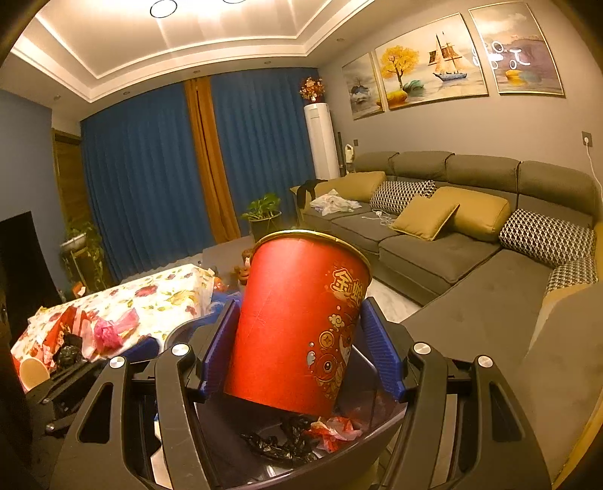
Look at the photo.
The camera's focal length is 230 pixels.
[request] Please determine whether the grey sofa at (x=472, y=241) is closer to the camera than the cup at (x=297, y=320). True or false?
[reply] False.
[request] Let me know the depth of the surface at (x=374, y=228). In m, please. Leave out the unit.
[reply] 1.63
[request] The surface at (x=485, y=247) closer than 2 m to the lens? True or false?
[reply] True.
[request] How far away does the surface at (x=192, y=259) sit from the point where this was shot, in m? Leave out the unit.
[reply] 2.77
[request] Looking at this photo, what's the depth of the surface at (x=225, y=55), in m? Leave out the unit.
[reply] 2.02
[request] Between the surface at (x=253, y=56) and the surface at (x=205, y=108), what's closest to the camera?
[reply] surface at (x=253, y=56)
